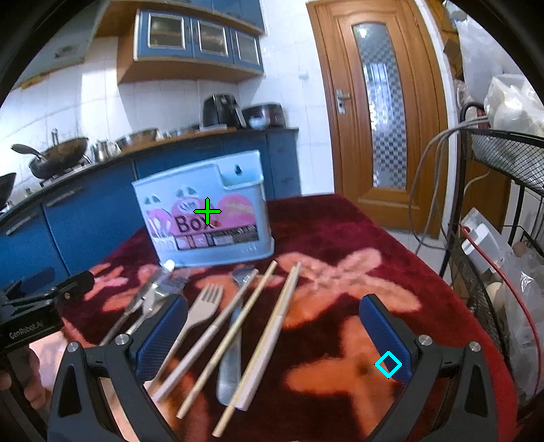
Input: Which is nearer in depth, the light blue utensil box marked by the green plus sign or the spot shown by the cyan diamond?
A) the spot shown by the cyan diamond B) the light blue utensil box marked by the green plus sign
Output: A
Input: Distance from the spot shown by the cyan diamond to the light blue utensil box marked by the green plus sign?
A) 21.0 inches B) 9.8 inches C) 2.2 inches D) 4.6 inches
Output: B
